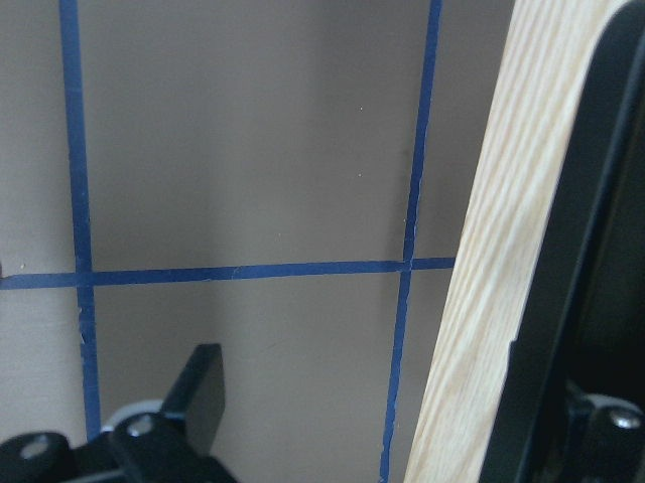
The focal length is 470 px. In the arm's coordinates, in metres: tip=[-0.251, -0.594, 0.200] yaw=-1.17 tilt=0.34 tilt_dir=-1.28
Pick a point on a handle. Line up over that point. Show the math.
Handle: pixel (564, 262)
Spot straight below the gripper: (262, 232)
Gap right in the picture ≈ 0.027 m
Gap up in the picture ≈ 0.044 m, after correcting for the viewing angle (in raw pixels, the point is below the landing spot)
Picture right, in the arm's axes = (cos(yaw), sin(yaw)) = (cos(-1.17), sin(-1.17)) = (0.390, -0.921)
Picture up, in the arm's axes = (-sin(yaw), cos(yaw)) = (0.921, 0.390)
Move = gap right × picture right + gap up × picture up = 0.027 × (0.390, -0.921) + 0.044 × (0.921, 0.390) = (0.051, -0.008) m
Target = tip + move = (-0.251, -0.594) + (0.051, -0.008) = (-0.200, -0.602) m
Distance to move = √(0.051² + (-0.008)²) = 0.052 m
Lined up before moving (within 0.02 m)? 0.052 ≥ 0.02, so no
